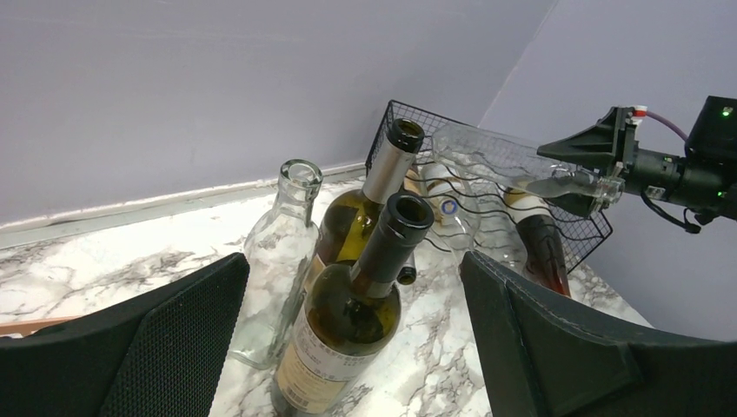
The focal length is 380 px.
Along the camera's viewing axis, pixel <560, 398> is 77 mm out.
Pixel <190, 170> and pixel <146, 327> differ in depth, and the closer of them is pixel <146, 327>.
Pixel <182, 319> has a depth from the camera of 97 mm.
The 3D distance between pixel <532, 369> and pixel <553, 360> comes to 11 mm.
